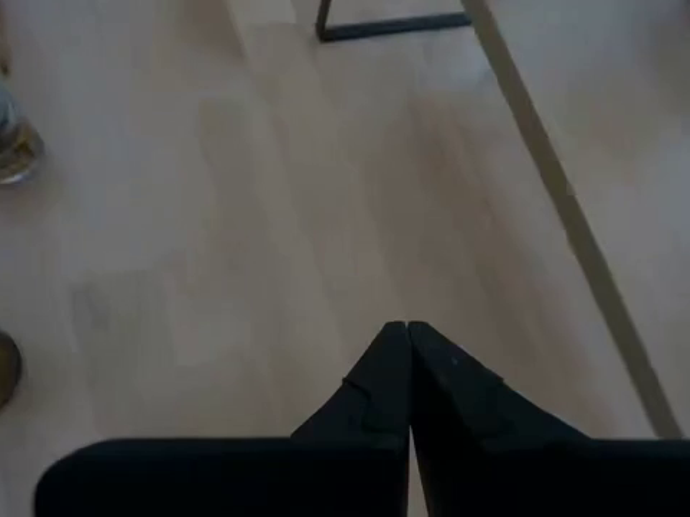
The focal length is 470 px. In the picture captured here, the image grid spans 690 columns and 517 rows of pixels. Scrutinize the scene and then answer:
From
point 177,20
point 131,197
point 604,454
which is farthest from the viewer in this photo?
point 177,20

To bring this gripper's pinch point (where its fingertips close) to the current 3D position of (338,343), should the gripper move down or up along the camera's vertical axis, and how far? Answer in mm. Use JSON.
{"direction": "down", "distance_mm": 31}

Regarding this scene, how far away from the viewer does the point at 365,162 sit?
30.6 centimetres

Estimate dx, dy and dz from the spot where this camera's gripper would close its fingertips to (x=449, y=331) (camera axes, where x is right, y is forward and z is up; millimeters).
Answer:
(50, 179, -26)

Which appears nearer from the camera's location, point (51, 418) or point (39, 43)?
point (51, 418)

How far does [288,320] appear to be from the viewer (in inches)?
10.48

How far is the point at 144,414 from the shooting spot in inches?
9.34

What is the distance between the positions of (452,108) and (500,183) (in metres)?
0.07

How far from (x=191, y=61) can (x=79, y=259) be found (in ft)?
0.46

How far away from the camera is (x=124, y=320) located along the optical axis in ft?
0.81

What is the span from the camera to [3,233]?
9.67 inches

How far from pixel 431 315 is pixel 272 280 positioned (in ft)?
0.33

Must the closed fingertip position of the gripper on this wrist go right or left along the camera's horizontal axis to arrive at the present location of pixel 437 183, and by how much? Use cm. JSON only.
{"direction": "right", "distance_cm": 4.8}

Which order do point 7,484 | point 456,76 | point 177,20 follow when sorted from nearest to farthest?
point 7,484 < point 177,20 < point 456,76

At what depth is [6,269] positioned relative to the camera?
0.24 m

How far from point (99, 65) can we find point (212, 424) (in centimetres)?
21.9

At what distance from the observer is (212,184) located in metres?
0.28

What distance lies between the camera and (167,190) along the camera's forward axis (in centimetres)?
27.1

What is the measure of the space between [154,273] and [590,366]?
278 millimetres

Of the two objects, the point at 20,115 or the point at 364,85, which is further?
the point at 364,85

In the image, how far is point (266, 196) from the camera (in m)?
0.28

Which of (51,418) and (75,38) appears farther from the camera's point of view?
(75,38)

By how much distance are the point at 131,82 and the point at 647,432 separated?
39.7 centimetres

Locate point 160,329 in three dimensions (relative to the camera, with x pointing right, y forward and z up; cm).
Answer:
(-9.7, 25.0, -3.8)

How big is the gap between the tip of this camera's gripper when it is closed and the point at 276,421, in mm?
165

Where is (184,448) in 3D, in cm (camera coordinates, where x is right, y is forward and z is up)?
(-1.2, 3.5, -1.4)

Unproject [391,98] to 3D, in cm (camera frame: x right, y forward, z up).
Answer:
(3.3, 32.5, 11.2)
